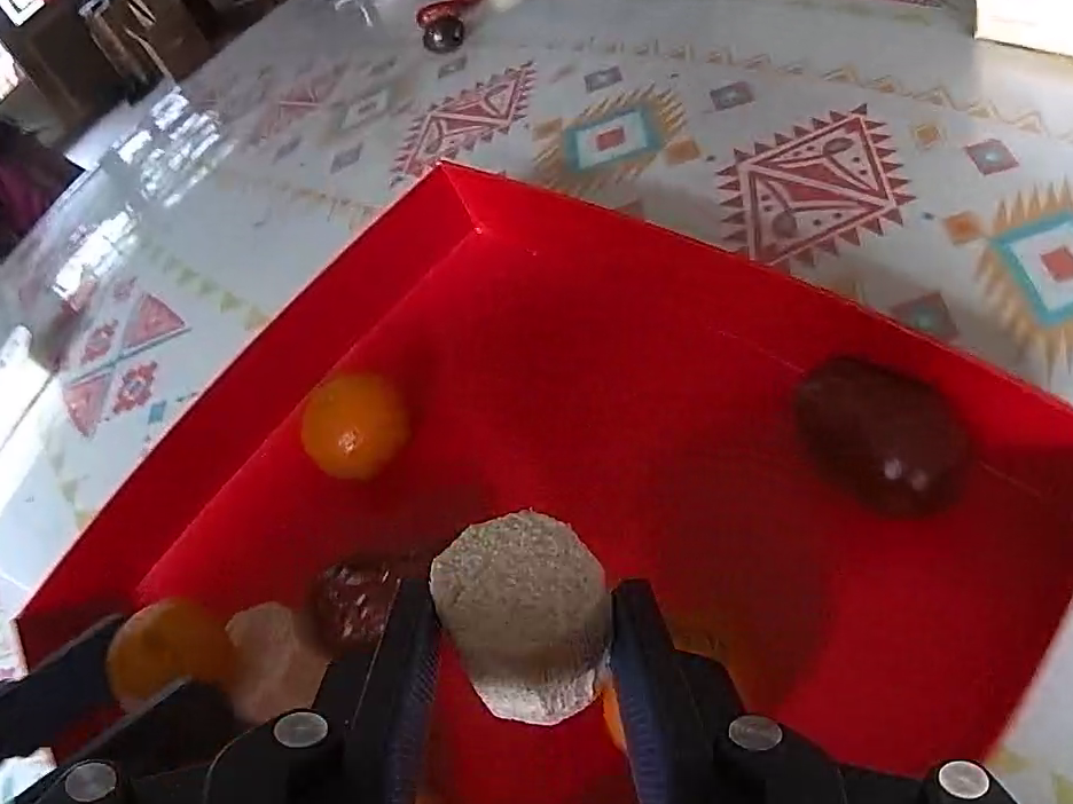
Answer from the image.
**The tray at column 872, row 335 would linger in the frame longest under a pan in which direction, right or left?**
right

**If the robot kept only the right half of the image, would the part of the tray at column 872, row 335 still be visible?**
yes

